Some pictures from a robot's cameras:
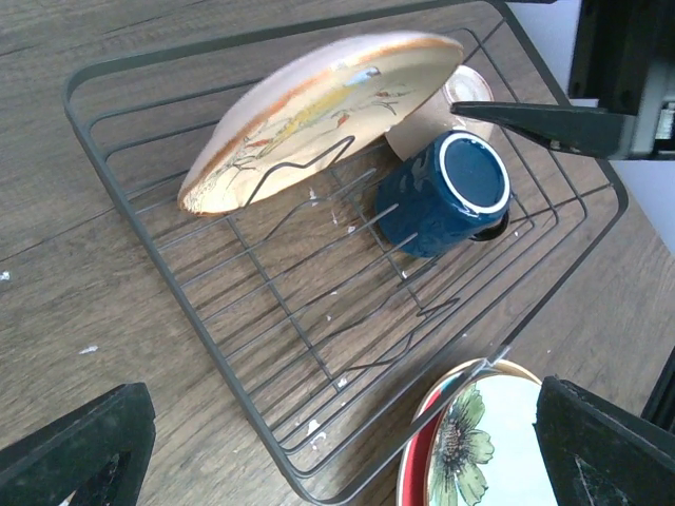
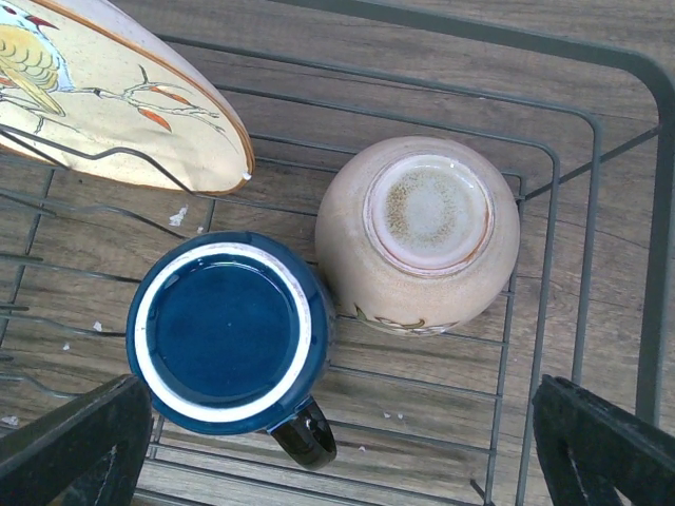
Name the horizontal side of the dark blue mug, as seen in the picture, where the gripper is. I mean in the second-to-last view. Left
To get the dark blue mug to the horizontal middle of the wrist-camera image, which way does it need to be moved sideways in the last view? Right
